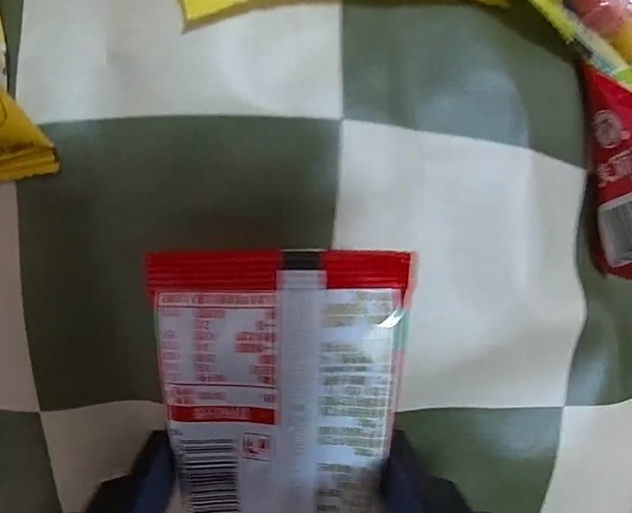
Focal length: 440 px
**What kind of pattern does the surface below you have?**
Large checks

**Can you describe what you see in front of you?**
A small red and white packet with a barcode and printed text on its back is between my dark gripper fingers. Around the edges of the view are parts of other packets, including yellow ones and a red one. They are all over a surface with large green and off-white squares.

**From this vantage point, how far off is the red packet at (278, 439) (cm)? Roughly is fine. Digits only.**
10

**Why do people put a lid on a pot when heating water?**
A lid traps heat and steam, so the water boils sooner.

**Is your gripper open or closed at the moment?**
Partly open, around a packet

